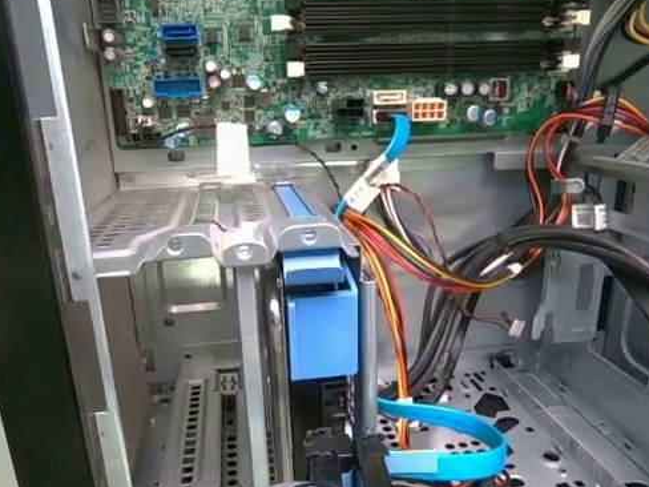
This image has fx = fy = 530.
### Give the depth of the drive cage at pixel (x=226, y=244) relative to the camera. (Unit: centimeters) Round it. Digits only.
15

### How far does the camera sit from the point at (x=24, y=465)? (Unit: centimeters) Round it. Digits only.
13

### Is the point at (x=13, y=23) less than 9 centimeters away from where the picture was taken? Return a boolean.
false

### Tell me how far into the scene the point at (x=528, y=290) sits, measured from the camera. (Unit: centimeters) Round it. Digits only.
35

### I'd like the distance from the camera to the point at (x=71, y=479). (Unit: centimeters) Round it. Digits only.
14

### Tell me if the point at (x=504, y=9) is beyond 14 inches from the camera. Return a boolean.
false

